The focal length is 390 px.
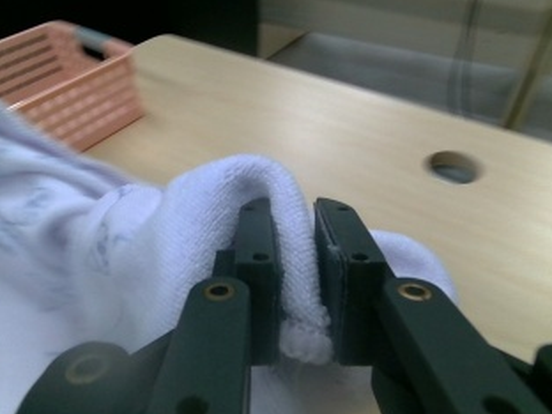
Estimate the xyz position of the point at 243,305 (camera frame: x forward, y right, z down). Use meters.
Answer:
(0.066, -0.006, 0.017)

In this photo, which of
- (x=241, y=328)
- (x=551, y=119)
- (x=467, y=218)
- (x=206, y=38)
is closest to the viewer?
(x=241, y=328)

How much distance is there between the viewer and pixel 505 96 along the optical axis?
5.018 ft

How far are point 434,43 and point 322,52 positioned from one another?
0.75 meters

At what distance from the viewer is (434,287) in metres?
0.07

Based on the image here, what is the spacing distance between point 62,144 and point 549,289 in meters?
0.47

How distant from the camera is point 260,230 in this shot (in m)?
0.09

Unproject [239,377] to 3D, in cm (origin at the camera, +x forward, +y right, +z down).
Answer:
(5.1, -0.5, 2.3)

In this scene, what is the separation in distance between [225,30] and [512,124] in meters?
1.05

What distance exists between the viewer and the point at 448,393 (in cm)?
4.8

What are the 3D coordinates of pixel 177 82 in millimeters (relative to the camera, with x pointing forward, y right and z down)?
(545, -141, -179)

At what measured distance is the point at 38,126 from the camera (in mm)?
387

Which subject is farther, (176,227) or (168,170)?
(168,170)

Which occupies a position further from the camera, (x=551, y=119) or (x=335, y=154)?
(x=551, y=119)

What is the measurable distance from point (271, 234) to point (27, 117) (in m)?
0.39

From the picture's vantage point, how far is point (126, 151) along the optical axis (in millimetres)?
436

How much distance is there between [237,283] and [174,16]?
1.21 meters

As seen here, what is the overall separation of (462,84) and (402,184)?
1.50 metres

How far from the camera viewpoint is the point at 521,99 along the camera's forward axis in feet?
4.35

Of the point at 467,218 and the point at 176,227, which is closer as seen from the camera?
the point at 176,227

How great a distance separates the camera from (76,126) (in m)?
0.42

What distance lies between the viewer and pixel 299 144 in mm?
420

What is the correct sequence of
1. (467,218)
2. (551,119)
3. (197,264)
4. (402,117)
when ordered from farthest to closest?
1. (551,119)
2. (402,117)
3. (467,218)
4. (197,264)
